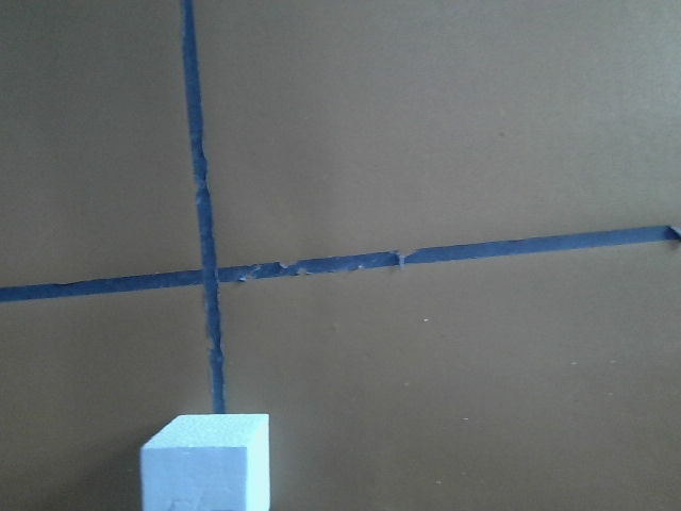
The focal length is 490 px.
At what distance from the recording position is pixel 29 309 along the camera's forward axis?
0.328 meters

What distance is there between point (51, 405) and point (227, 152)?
20.5 cm

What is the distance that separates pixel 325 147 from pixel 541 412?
22.5 cm

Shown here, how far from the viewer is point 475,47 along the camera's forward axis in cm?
32.6

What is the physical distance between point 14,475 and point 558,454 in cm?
36.1

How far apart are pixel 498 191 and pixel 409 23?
0.126 metres

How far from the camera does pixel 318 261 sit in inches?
12.83

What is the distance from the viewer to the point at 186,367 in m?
0.326

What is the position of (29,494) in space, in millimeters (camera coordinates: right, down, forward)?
(-209, 161, 327)

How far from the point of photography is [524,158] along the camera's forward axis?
32.5 centimetres

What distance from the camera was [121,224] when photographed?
1.077 feet

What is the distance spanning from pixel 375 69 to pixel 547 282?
18.1 cm

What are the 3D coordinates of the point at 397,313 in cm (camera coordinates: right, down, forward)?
(3.7, 3.9, 32.5)

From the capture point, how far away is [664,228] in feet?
1.059

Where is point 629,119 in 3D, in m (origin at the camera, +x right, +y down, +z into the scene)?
(0.190, -0.089, 0.324)

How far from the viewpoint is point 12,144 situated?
1.082 feet

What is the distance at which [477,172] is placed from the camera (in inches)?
12.80

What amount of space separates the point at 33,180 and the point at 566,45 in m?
0.367
